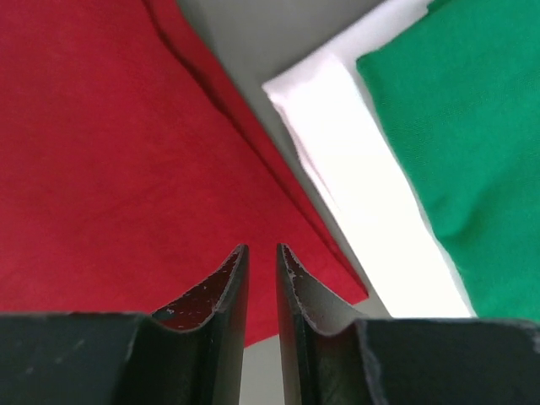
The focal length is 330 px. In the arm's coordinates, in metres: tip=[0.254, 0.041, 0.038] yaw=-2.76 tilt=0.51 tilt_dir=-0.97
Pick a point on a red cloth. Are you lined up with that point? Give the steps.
Red cloth: pixel (141, 169)
Where the gripper would land: (268, 223)
Error right in the picture ≈ -0.066 m
Error up in the picture ≈ 0.028 m
Picture right, in the arm's axes = (cos(yaw), sin(yaw)) = (cos(-2.76), sin(-2.76)) = (-0.928, -0.372)
Picture up, in the arm's axes = (-sin(yaw), cos(yaw)) = (0.372, -0.928)
Move = error right × picture right + error up × picture up = -0.066 × (-0.928, -0.372) + 0.028 × (0.372, -0.928) = (0.072, -0.001) m
Goal = tip + move = (0.254, 0.041) + (0.072, -0.001) = (0.326, 0.040) m
Distance to move = √(0.072² + (-0.001)²) = 0.072 m
Lined up (within 0.02 m)? 0.072 ≥ 0.02, so no
